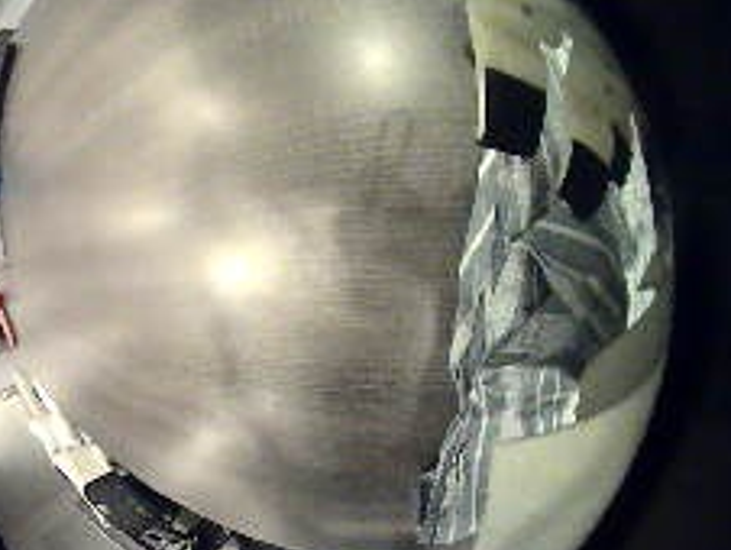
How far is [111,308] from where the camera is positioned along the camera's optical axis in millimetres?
126

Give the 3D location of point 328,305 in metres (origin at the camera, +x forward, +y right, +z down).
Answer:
(0.125, -0.018, 0.016)

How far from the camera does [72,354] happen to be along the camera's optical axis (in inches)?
5.68

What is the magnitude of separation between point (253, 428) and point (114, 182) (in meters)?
0.219

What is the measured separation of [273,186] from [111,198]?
13.7cm

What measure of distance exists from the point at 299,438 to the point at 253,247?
13.5 centimetres

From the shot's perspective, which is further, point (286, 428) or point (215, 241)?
point (286, 428)

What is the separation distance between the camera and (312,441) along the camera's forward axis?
14.8 cm

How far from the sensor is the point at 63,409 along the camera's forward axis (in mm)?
190

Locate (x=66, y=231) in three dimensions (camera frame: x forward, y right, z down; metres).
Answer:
(0.107, -0.277, -0.047)

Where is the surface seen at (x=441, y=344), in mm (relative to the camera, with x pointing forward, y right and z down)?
(130, 40, 34)

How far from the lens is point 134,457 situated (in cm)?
18.5

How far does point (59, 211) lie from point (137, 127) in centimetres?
15.4

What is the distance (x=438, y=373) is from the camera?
0.438 feet

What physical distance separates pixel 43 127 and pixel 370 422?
0.445 meters

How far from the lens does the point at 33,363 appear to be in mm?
167

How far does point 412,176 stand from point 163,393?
24.3 centimetres

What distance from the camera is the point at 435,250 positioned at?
11.9cm

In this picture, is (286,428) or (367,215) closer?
(367,215)

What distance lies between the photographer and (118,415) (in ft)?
0.533

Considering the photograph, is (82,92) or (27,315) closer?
(82,92)
